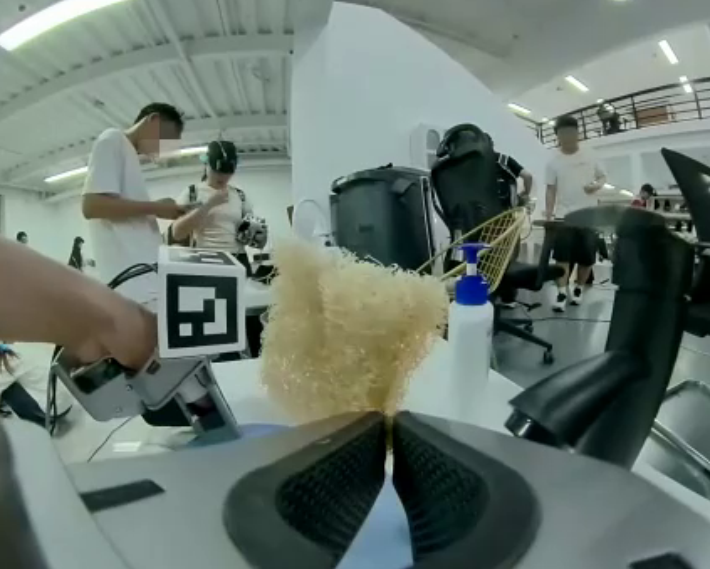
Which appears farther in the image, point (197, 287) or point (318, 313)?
point (197, 287)

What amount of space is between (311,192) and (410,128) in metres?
1.50

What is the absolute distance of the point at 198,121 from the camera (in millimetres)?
3195

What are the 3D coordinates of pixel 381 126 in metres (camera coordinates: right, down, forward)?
(0.231, -1.586, 2.307)

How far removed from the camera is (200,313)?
171mm

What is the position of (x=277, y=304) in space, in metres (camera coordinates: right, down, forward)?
(-0.037, 0.010, 0.122)

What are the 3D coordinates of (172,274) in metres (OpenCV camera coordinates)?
(-0.126, -0.007, 0.159)

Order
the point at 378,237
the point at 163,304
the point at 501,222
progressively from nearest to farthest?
the point at 163,304, the point at 501,222, the point at 378,237

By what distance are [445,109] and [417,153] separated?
0.77 m

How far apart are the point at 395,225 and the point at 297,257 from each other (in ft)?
4.32

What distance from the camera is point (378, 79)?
226.8 centimetres

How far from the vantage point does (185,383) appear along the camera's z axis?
0.588ft

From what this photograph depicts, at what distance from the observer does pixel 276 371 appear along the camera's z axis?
12.7 cm

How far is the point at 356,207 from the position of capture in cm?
147.6

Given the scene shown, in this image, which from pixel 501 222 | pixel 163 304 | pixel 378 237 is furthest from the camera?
pixel 378 237

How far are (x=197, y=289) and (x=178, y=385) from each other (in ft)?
0.25

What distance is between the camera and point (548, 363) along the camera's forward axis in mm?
1027

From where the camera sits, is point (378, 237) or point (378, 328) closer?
point (378, 328)

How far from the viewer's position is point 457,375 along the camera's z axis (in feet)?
0.68

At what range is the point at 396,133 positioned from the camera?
2359mm

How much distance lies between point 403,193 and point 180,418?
1375 millimetres

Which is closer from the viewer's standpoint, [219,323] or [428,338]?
[428,338]

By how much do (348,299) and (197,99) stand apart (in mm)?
4246
